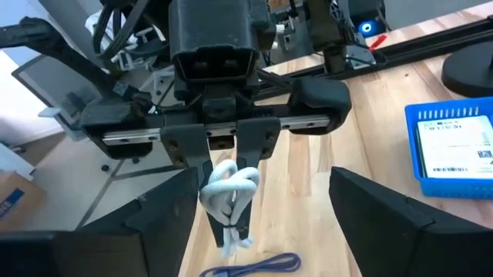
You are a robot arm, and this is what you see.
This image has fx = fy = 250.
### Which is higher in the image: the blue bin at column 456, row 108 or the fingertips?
The blue bin at column 456, row 108

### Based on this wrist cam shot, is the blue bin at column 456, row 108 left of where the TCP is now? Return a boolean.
False

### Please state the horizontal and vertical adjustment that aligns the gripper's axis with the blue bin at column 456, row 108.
31.3 cm to the right; 3.7 cm down

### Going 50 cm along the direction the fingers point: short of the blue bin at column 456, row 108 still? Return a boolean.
False

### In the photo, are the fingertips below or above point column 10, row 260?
Above

